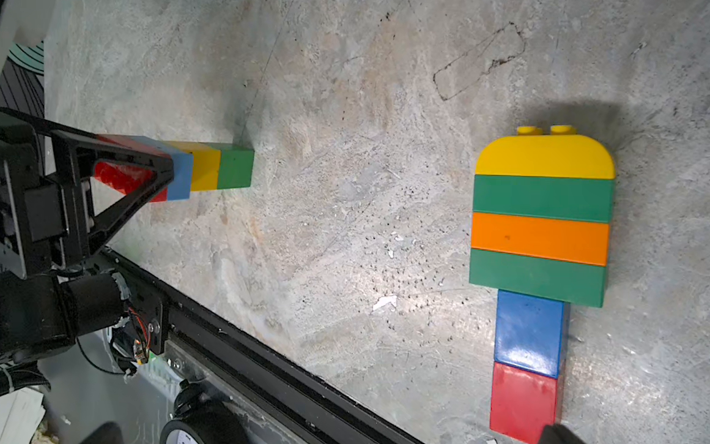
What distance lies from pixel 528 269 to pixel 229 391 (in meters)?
0.320

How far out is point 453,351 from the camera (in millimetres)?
284

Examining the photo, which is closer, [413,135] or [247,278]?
[413,135]

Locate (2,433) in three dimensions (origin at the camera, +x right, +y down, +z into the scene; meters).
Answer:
(-0.622, 0.347, 0.689)

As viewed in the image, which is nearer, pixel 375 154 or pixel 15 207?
pixel 15 207

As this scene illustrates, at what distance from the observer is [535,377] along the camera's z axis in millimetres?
226

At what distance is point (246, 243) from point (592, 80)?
0.948 feet

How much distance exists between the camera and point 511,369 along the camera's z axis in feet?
0.763

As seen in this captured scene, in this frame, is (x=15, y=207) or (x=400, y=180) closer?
(x=15, y=207)

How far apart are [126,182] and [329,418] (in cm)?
23.4

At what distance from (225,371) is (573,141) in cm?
36.2

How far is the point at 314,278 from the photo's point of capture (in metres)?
0.343

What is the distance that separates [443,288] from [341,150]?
0.389ft

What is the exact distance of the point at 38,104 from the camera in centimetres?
63.8

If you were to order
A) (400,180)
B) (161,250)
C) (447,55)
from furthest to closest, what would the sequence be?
(161,250) → (400,180) → (447,55)

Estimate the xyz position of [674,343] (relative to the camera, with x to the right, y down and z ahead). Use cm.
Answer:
(15.8, 5.7, 21.9)

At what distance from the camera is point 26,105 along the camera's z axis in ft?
2.054

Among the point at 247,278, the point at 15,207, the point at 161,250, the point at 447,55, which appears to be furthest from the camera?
the point at 161,250

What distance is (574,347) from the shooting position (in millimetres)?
244

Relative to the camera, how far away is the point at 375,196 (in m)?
0.303

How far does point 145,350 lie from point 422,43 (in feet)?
1.425

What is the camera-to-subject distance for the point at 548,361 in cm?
22.2

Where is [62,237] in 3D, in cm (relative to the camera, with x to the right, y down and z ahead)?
(-15.8, 0.8, 21.1)
